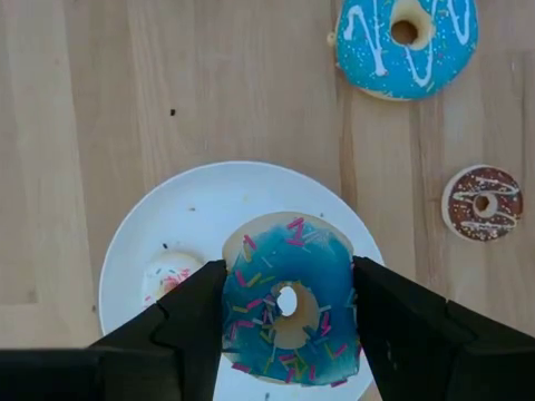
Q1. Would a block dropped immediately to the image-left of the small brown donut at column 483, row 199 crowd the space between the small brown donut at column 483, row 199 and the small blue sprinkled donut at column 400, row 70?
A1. Yes

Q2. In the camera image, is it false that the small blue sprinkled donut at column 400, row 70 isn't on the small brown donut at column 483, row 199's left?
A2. Yes

